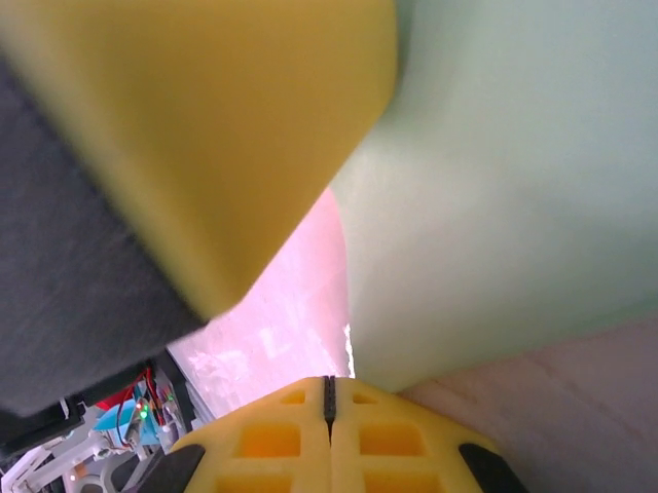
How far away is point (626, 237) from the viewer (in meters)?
0.040

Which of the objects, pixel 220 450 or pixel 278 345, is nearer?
pixel 220 450

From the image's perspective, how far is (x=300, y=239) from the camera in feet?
0.302

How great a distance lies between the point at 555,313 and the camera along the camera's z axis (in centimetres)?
4.9

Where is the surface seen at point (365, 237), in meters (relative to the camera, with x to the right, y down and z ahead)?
(0.007, -0.002, 0.073)

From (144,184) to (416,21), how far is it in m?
0.040

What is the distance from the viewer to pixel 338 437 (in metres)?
0.064

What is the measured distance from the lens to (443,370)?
0.069 meters

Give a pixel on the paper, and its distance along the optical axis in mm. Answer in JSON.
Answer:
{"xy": [514, 175], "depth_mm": 47}

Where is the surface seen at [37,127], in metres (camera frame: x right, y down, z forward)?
(-0.018, -0.008, 0.025)

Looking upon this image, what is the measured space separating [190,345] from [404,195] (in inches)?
8.30

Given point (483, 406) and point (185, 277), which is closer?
point (185, 277)

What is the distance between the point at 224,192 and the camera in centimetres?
3.5

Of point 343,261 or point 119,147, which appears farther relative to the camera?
point 343,261

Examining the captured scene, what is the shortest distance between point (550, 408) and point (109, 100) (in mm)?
61

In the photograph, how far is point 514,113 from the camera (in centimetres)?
4.4

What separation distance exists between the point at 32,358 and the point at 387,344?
5.7 centimetres

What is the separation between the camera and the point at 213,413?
259 mm
